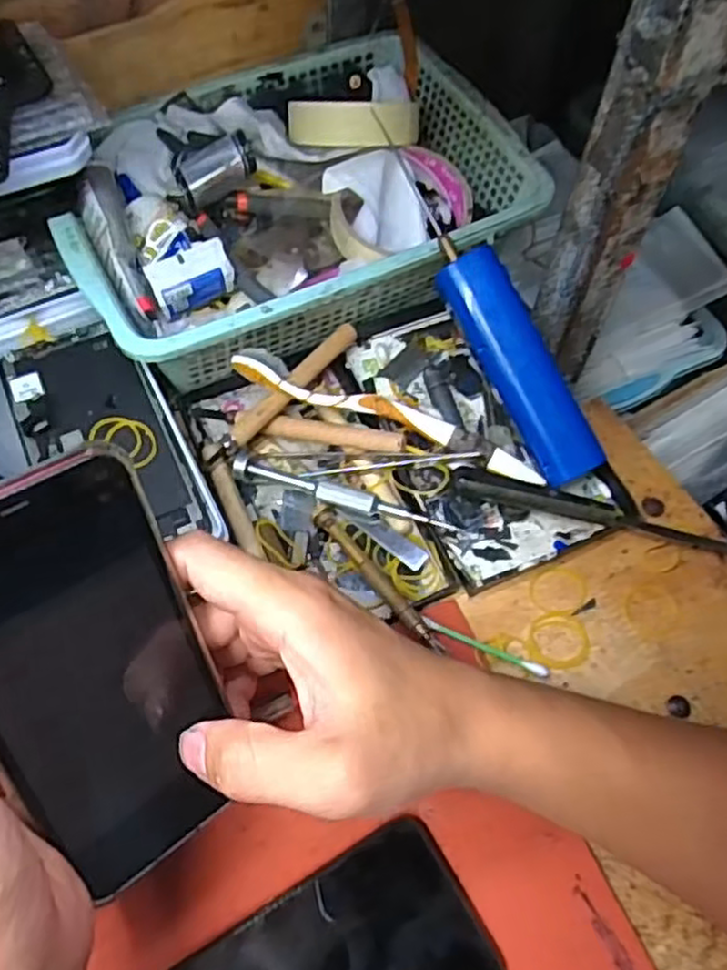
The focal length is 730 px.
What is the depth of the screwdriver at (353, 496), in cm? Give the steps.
Edge pixels: (232, 462), (472, 536)
Actual size parallel to the image plane ≈ 13.4 cm
Apparent size = √((472 - 232)² + (536 - 462)²) = 251 px
Depth = focal length × actual size / apparent size = 730 × 13.4 / 251 = 39.0 cm
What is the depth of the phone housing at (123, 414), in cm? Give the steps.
Edge pixels: (1, 360), (224, 535)
Actual size parallel to the image plane ≈ 15.4 cm
Apparent size = √((224 - 1)² + (535 - 360)²) = 283 px
Depth = focal length × actual size / apparent size = 730 × 15.4 / 283 = 39.7 cm
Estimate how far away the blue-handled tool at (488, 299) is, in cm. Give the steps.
Edge pixels: (400, 152), (577, 479)
Actual size parallel to the image plane ≈ 20.2 cm
Apparent size = √((577 - 400)² + (479 - 152)²) = 372 px
Depth = focal length × actual size / apparent size = 730 × 20.2 / 372 = 39.6 cm
